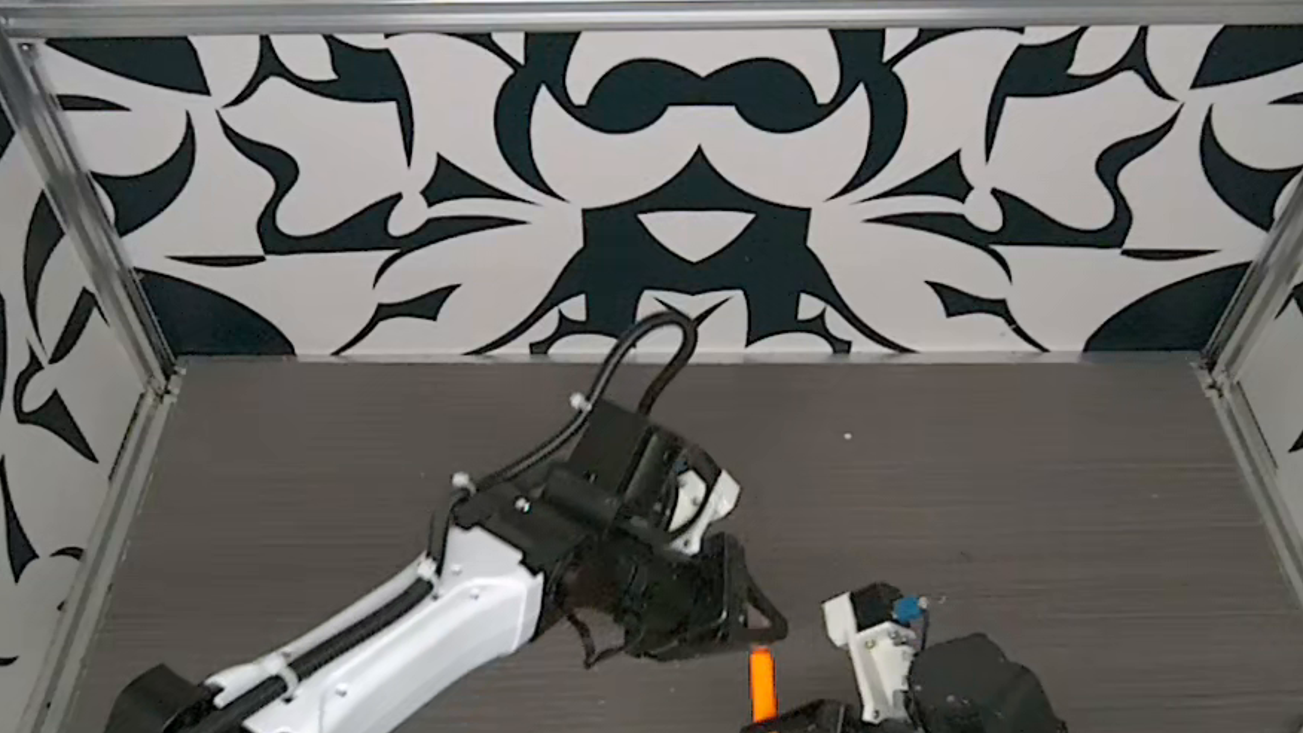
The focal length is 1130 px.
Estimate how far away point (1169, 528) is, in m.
1.12
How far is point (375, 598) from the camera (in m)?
0.56
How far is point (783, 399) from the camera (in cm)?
124.3
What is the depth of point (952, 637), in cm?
64.0
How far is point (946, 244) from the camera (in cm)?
116.7
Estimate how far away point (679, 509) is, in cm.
74.8
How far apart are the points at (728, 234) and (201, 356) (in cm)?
60.6
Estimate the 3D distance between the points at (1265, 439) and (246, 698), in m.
1.13
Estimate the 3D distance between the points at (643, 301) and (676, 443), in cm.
54.4
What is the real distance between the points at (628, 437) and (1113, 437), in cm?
72.3
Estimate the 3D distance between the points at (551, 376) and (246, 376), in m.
0.33
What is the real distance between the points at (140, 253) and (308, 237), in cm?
17.7
